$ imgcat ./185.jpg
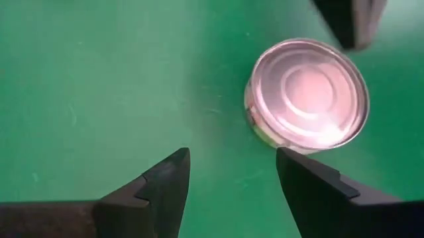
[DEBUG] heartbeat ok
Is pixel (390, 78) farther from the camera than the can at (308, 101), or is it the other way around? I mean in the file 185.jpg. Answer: pixel (390, 78)
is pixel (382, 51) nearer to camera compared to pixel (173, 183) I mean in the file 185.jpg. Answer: no
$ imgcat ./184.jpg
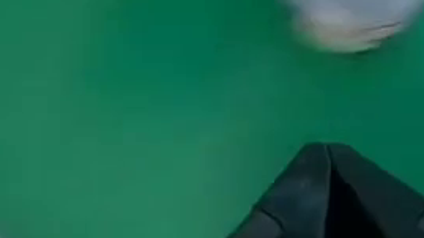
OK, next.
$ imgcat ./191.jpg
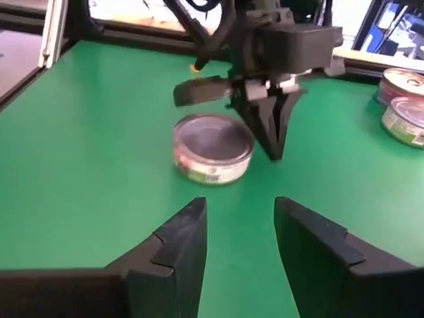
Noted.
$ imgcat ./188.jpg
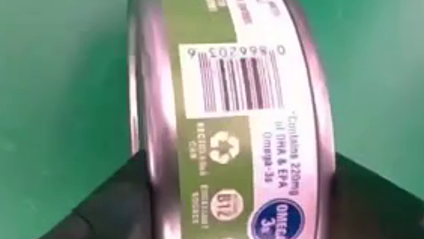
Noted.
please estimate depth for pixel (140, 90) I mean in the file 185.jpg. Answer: 17.7 cm
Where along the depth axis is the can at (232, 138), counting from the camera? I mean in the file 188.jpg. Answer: 8.7 cm
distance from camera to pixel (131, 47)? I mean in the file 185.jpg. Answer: 18.8 cm
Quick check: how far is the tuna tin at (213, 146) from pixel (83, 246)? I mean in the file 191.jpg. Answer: 14.5 cm
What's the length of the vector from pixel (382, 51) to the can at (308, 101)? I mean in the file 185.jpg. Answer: 13.3 cm
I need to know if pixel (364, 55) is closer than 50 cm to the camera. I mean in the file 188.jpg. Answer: yes
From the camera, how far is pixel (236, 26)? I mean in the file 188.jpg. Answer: 9.5 cm
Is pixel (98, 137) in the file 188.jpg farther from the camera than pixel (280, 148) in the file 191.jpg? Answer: no
